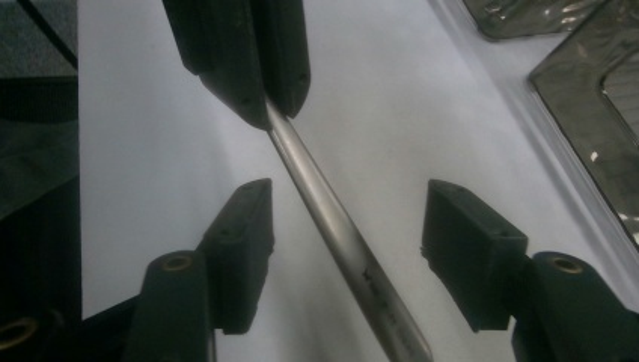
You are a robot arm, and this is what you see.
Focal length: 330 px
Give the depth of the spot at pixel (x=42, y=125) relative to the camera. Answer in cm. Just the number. 23.9
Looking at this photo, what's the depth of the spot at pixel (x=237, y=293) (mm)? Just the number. 65
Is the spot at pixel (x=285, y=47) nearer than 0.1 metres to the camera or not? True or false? True.
